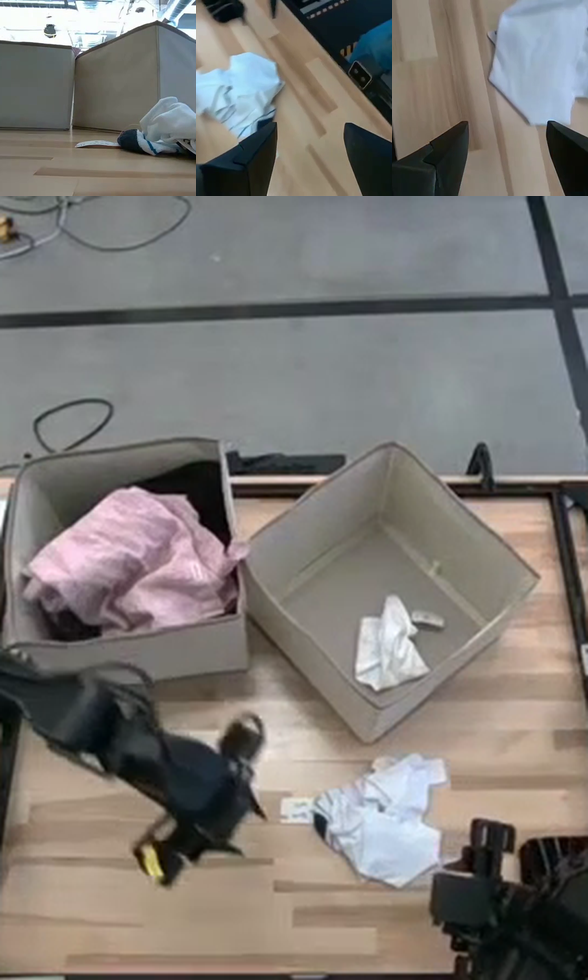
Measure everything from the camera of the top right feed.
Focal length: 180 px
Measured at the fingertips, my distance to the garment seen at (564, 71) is 94 mm.
